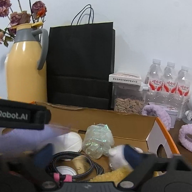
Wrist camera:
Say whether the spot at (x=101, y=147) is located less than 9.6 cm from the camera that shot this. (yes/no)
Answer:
No
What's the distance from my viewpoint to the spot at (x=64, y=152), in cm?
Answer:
Approximately 22.0 cm
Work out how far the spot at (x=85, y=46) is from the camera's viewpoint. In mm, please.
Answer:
Approximately 442 mm
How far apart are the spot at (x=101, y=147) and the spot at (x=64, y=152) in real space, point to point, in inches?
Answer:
Approximately 2.7 in
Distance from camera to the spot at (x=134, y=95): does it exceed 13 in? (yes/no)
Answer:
Yes
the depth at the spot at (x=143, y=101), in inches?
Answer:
Approximately 16.4 in
